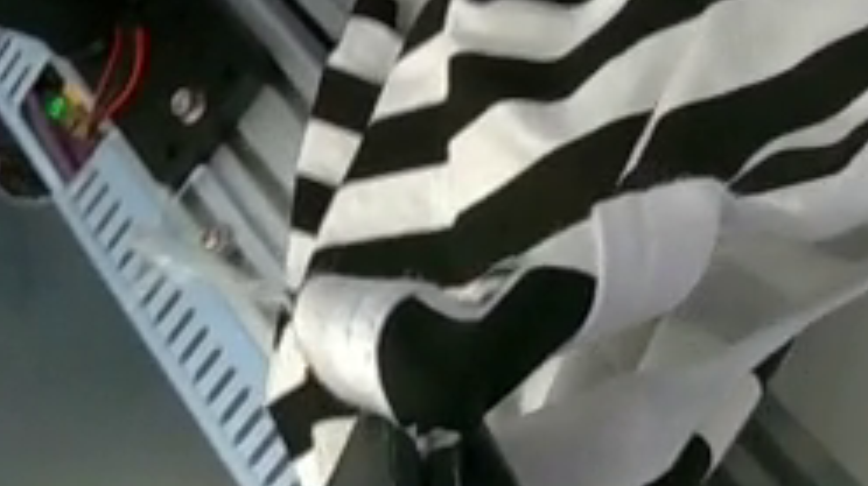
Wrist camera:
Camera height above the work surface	0.385 m.
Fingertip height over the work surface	0.262 m.
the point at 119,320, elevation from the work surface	0.000 m.
